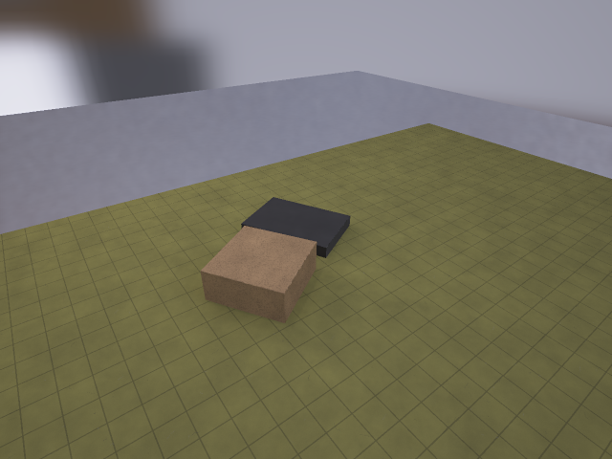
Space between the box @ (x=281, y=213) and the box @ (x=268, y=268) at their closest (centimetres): 3.9 centimetres
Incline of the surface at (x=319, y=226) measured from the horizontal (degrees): 0°
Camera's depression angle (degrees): 33°
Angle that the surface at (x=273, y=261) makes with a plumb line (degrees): 90°
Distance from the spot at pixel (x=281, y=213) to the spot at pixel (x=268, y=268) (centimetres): 23.9 centimetres
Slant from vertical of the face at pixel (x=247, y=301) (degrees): 0°
